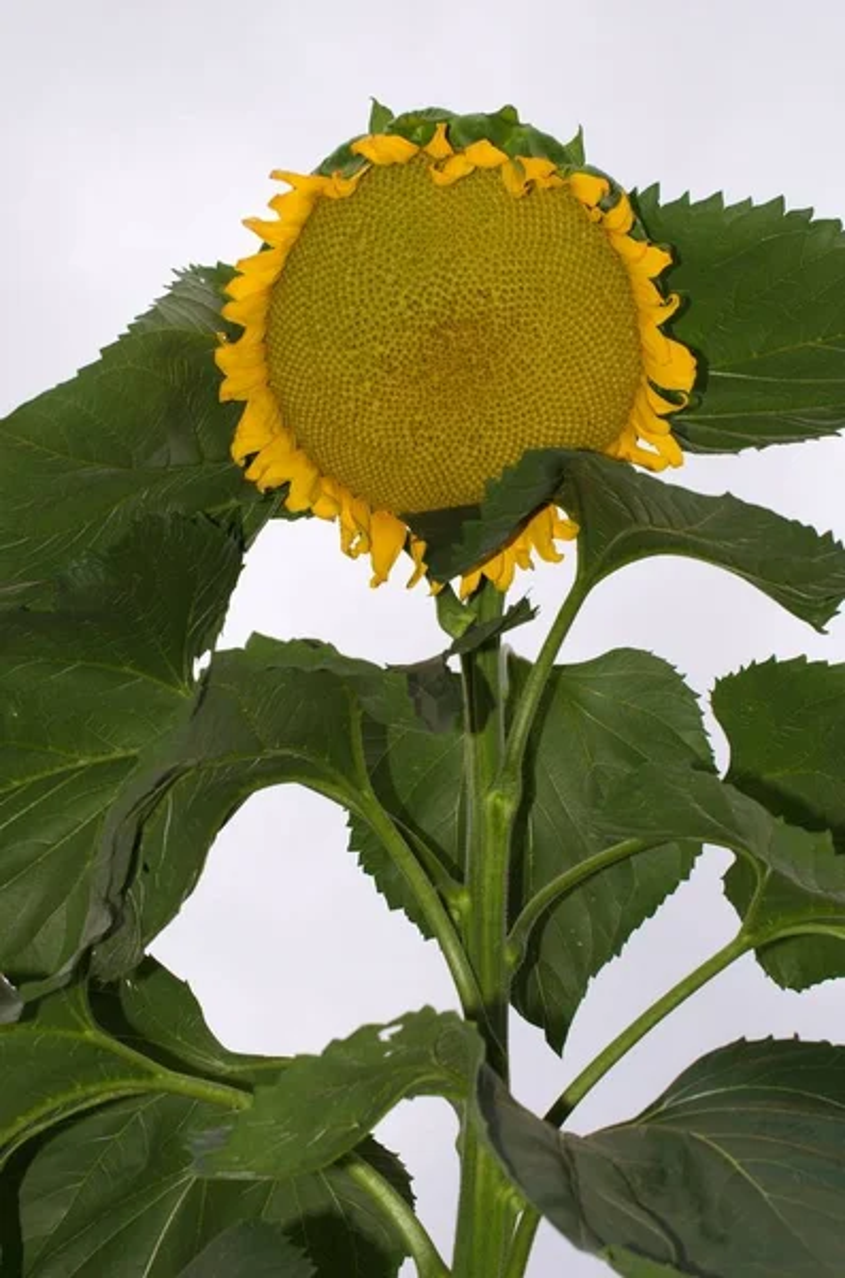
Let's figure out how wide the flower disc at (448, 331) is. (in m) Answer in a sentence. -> The flower disc at (448, 331) has a width of 0.234 m.
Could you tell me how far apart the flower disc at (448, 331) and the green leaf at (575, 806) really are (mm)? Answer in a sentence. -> Taking depth into account, the flower disc at (448, 331) and the green leaf at (575, 806) are 351 mm apart.
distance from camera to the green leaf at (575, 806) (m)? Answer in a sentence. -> Seen from the camera, the green leaf at (575, 806) lies at a depth of 1.700 m.
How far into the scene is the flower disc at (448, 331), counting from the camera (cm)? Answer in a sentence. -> The camera sees the flower disc at (448, 331) at a depth of 146.8 cm.
